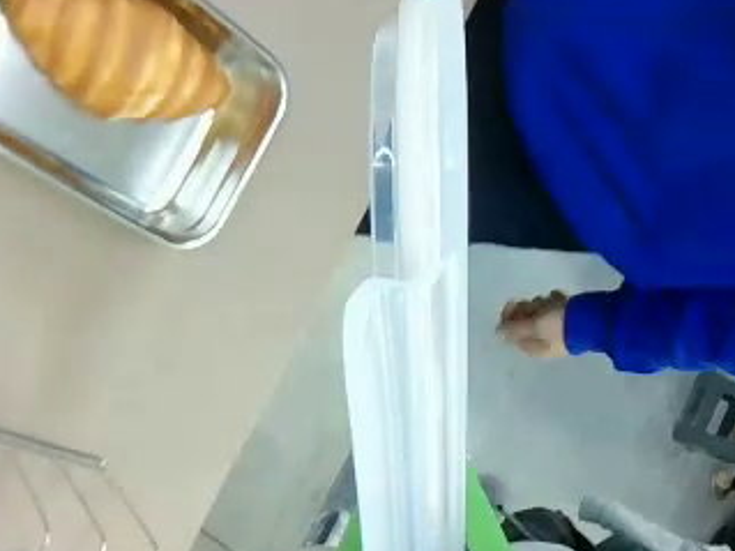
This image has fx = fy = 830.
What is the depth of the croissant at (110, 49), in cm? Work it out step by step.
Actual size ≈ 7.1 cm
Endpoints: (66, 96), (155, 2)
Size in the image = √((155 − 66)² + (96 − 2)²) = 129 px
Distance = focal length × actual size / size in the image = 830 × 7.1 / 129 = 45.7 cm
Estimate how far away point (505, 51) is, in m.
0.673
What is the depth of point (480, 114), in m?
0.718
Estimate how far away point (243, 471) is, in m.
1.740
